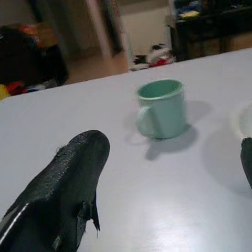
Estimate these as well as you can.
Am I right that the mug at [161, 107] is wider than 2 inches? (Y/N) Y
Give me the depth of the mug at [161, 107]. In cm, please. The distance from the camera to the mug at [161, 107] is 32.1 centimeters.
